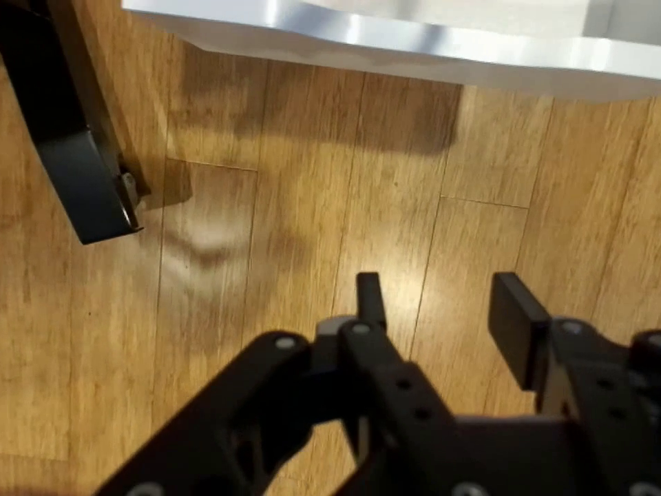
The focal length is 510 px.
| distance camera to the surface at (587,165) | 73.2 cm |
| depth at the surface at (483,235) | 76.7 cm |
| the surface at (443,277) z-depth | 78.6 cm |
